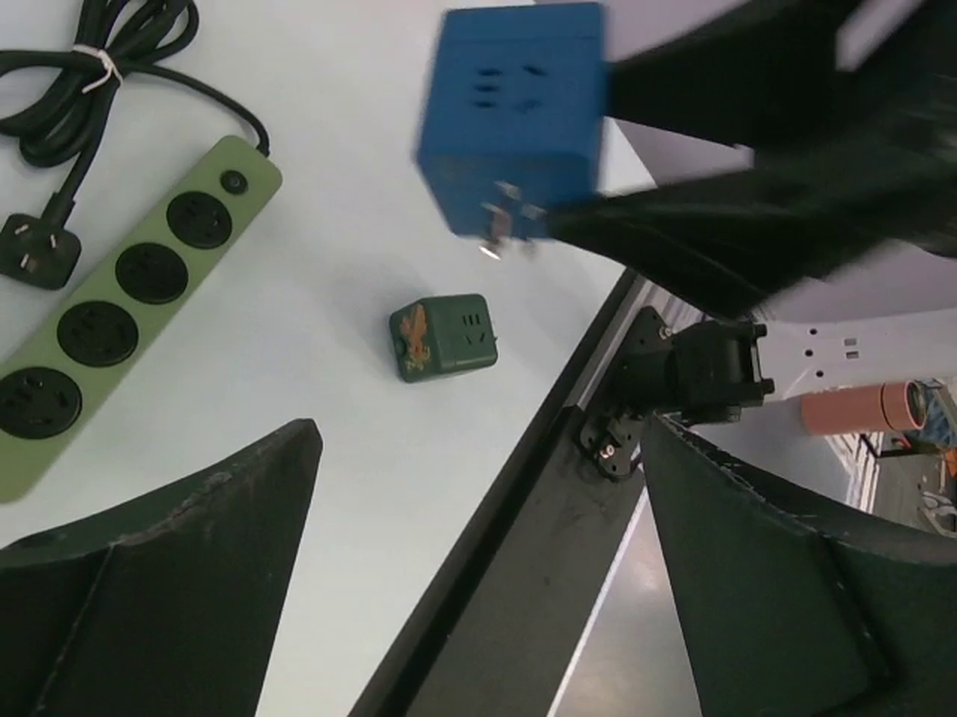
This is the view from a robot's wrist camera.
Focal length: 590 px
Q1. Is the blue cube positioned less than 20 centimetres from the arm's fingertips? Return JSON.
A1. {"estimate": true}

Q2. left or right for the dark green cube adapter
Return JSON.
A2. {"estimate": "left"}

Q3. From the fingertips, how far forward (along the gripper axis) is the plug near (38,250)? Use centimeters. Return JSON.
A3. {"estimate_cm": 16.2}

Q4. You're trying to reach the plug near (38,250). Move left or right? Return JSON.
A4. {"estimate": "left"}

